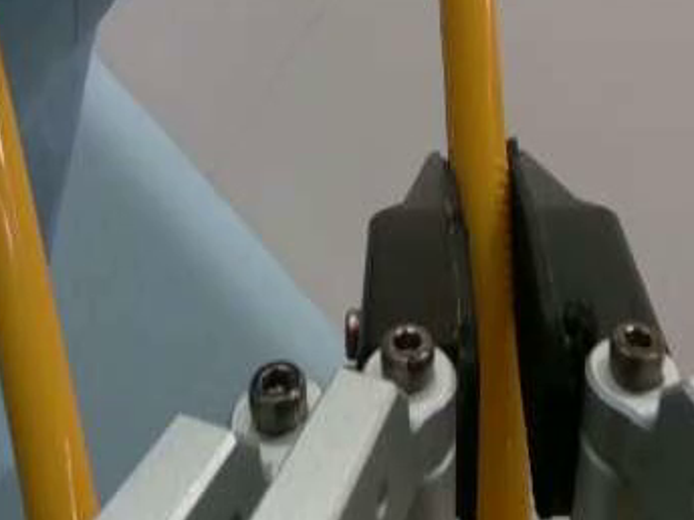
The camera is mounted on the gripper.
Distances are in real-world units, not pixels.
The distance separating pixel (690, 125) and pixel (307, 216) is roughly 41.7cm.
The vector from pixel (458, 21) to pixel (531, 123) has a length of 58.8cm.
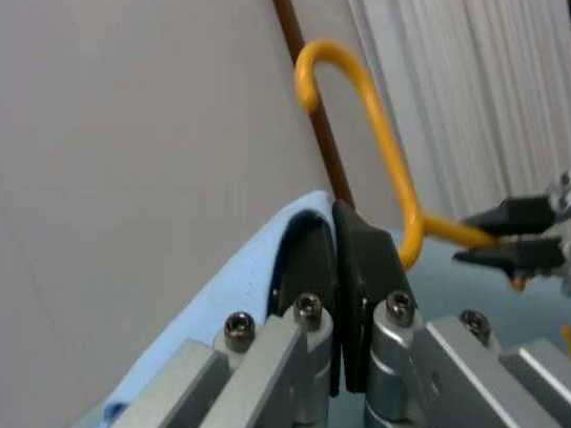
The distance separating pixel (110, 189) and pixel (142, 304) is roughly 17.6cm.
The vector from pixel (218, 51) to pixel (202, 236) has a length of 36.1cm.
